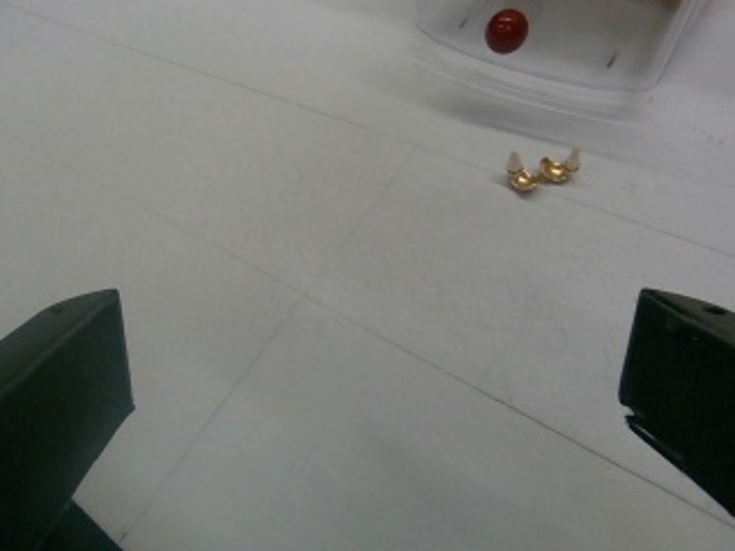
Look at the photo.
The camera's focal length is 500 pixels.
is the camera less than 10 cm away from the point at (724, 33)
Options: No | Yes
No

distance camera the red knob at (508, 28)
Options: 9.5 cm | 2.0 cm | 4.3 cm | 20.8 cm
20.8 cm

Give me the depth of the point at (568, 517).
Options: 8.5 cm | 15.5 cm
15.5 cm

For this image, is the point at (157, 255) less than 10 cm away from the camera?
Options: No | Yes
No

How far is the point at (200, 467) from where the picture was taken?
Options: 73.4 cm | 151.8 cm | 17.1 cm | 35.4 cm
17.1 cm

